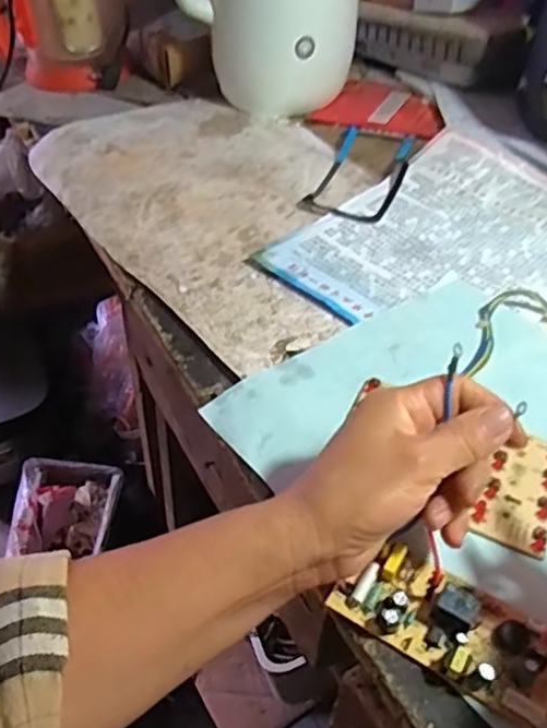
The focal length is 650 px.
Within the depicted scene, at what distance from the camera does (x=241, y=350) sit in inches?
18.91

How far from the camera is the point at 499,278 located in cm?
55.2

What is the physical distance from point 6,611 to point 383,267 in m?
0.407

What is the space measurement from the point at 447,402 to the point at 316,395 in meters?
0.122

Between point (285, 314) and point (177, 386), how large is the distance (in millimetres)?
178

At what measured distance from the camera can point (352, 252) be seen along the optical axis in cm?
57.9

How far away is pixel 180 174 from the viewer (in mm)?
678

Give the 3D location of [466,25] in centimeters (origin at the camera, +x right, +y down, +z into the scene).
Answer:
(21.9, -38.9, 77.2)

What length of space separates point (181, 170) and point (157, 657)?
519mm

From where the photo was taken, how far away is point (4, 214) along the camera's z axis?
0.817m

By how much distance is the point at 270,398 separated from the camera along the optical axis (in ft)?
1.435

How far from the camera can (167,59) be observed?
844 mm

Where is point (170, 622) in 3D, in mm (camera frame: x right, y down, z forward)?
(-48, 120, 296)

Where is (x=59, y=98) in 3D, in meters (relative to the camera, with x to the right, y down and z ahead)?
(-0.293, -0.362, 0.861)

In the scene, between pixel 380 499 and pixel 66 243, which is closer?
pixel 380 499

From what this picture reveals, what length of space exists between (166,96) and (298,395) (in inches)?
23.05

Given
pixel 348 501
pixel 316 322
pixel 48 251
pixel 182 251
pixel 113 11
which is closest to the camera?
pixel 348 501

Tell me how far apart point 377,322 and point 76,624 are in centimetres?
31.8

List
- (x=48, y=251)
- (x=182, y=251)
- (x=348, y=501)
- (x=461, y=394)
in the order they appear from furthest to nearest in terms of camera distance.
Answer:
(x=48, y=251) > (x=182, y=251) > (x=461, y=394) > (x=348, y=501)

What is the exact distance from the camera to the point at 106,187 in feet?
2.138

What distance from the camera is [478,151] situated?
665 millimetres

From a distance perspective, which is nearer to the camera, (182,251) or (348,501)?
(348,501)

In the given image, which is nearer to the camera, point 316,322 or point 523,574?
point 523,574
